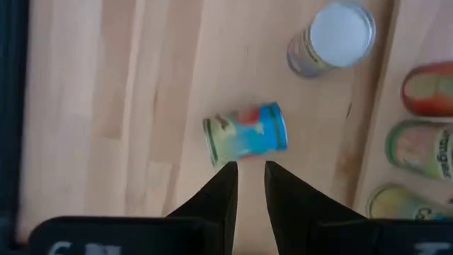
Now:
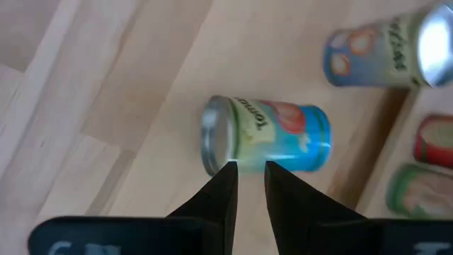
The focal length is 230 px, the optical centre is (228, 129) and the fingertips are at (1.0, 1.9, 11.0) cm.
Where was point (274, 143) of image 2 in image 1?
[236, 135]
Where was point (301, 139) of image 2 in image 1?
[257, 127]
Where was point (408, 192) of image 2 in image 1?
[397, 148]
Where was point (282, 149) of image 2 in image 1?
[244, 137]
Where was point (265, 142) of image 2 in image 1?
[230, 136]
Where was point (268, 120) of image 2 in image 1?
[229, 122]
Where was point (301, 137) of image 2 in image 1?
[257, 125]
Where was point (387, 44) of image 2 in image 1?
[304, 48]
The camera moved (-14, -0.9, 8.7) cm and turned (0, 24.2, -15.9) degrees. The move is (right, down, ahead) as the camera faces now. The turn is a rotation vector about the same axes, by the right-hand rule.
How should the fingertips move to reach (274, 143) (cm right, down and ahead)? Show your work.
Match in image 1: (236, 135)
Lens distortion: small
Corrected for the turn = (236, 135) rotated by (0, -24.2, 15.9) degrees = (133, 123)
Shift in x = 133 - 274 = -141 px
Pixels from centre = 133 - 228 = -95 px
Depth = (focal length * move right - pixels from centre * move ahead) / shift = (230 * (-14) - (-95) * 8.7) / (-141) = (-3220 - (-826.5)) / (-141) = -2393.5 / (-141) = 17.0 cm
Right of the camera = (x - centre x) * depth / focal length = (274 - 228) * 17.0 / 230 = 3.4 cm
Down from the camera = (y - centre y) * depth / focal length = (143 - 129) * 17.0 / 230 = 1.0 cm
Offset = (right, down, depth) - fingertips = (3.4, 1.0, 17.0) - (1.0, 1.9, 11.0) = (2.4, -0.9, 6.0) cm
Between the fingers? no
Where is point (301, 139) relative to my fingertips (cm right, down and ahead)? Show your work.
Match in image 1: (257, 127)
Lens distortion: small
Corrected for the turn = (257, 127) rotated by (0, -24.2, 15.9) degrees = (158, 121)
Shift in x = 158 - 301 = -143 px
Pixels from centre = 158 - 228 = -70 px
Depth = (focal length * move right - pixels from centre * move ahead) / shift = (230 * (-14) - (-70) * 8.7) / (-143) = (-3220 - (-609)) / (-143) = -2611 / (-143) = 18.3 cm
Right of the camera = (x - centre x) * depth / focal length = (301 - 228) * 18.3 / 230 = 5.8 cm
Down from the camera = (y - centre y) * depth / focal length = (139 - 129) * 18.3 / 230 = 0.8 cm
Offset = (right, down, depth) - fingertips = (5.8, 0.8, 18.3) - (1.0, 1.9, 11.0) = (4.8, -1.1, 7.3) cm
Between the fingers? no
